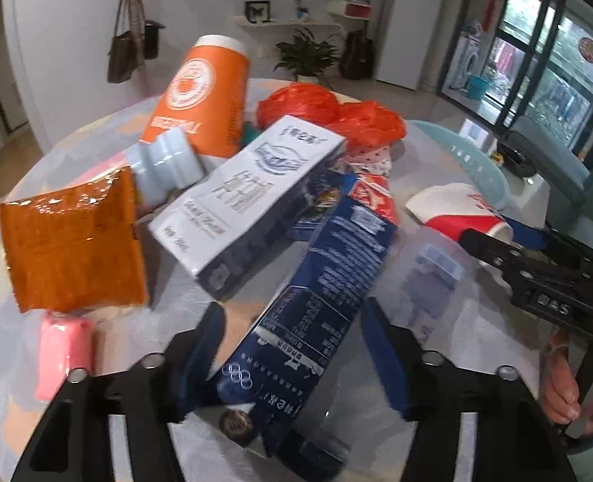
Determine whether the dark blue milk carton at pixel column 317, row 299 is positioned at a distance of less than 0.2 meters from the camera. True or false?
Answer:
true
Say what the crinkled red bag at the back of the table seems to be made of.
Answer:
It seems to be made of thin plastic.
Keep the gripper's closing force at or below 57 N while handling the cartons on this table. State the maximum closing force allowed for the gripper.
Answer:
57 N
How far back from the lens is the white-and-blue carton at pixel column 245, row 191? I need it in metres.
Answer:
0.153
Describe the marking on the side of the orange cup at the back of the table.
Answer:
A white round logo with lettering
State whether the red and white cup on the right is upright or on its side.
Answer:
On its side
